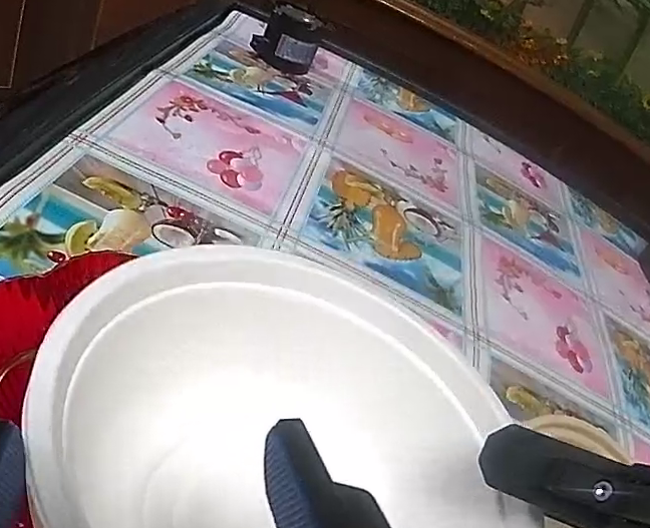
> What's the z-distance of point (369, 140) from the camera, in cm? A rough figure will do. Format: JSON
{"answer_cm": 57}
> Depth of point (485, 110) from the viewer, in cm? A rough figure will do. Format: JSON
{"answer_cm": 139}
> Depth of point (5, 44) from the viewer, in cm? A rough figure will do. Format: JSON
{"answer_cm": 137}
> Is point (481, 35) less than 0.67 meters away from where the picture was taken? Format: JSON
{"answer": false}
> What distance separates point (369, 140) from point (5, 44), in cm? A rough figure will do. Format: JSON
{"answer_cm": 125}
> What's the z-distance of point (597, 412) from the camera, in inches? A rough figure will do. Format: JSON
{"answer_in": 16}
